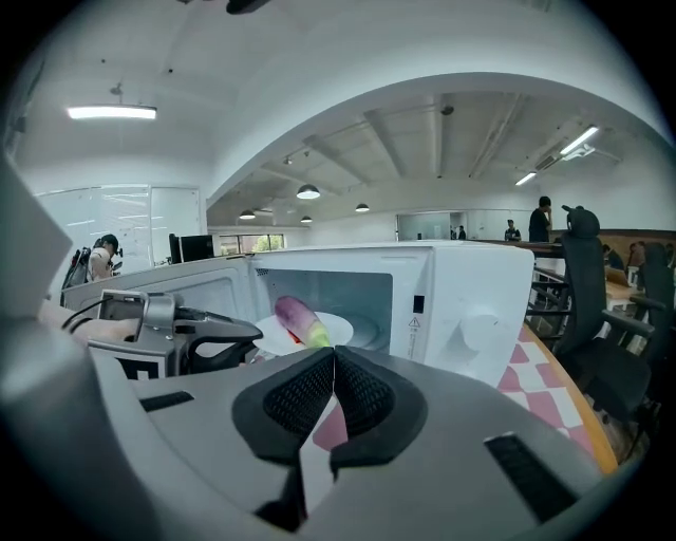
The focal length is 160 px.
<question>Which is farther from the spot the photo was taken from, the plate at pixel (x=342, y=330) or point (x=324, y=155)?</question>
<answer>point (x=324, y=155)</answer>
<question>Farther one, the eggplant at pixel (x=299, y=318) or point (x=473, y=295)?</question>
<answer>the eggplant at pixel (x=299, y=318)</answer>
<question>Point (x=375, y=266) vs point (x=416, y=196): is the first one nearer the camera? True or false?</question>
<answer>true</answer>
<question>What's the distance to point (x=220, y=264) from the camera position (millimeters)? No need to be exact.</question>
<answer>261 mm</answer>
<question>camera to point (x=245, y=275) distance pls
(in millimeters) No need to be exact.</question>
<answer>305 mm</answer>
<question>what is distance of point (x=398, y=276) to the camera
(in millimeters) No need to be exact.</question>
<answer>175 mm</answer>
